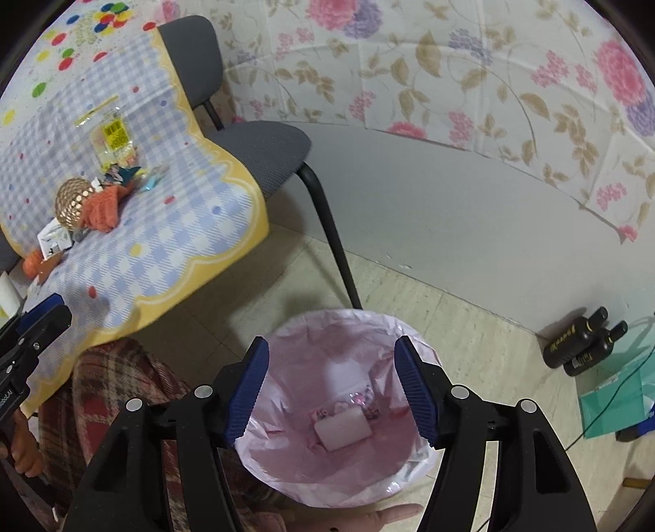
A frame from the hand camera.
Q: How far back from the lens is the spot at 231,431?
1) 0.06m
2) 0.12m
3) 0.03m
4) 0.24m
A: 1) 0.06m
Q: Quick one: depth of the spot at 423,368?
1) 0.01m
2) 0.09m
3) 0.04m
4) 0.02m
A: 2) 0.09m
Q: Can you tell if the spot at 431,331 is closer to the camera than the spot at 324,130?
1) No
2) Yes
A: 1) No
